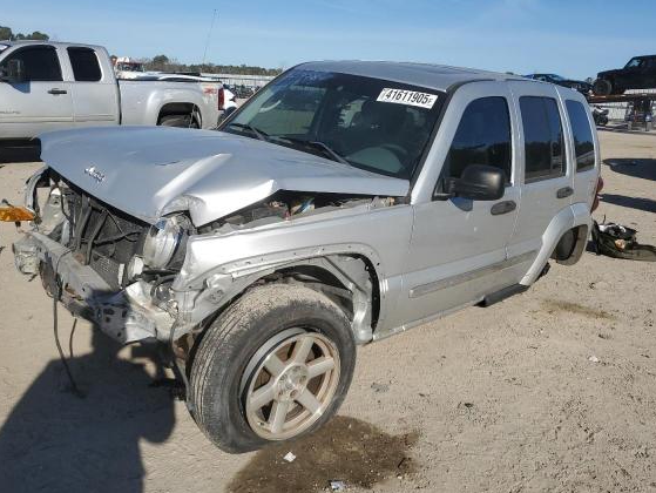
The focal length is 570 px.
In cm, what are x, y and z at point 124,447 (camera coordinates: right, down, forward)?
(-105, 104, 294)

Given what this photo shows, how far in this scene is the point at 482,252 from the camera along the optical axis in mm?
3948

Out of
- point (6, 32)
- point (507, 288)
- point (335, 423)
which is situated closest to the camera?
point (335, 423)

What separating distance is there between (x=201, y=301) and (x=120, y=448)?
0.99 metres

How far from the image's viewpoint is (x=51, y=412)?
3156 millimetres

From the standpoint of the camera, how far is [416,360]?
13.5ft

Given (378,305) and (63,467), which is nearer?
(63,467)

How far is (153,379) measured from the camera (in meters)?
3.54

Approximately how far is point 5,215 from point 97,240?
66 centimetres

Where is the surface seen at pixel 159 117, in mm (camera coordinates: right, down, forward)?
(-3143, -2388, 10623)

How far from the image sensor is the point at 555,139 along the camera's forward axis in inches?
177

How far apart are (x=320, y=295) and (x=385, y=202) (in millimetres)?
657

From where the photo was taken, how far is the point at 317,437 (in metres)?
3.17

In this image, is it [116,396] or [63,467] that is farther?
[116,396]

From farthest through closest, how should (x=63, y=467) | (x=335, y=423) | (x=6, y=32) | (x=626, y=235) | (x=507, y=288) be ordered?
(x=6, y=32) → (x=626, y=235) → (x=507, y=288) → (x=335, y=423) → (x=63, y=467)

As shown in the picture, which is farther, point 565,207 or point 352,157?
point 565,207

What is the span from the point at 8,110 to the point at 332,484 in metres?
8.84

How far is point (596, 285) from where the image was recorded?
19.7ft

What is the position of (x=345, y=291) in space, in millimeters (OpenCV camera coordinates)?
(101, 260, 3301)

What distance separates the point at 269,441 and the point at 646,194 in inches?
439

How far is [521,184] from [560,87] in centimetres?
128

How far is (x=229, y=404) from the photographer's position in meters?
2.68

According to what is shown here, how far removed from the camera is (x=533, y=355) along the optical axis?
4376mm
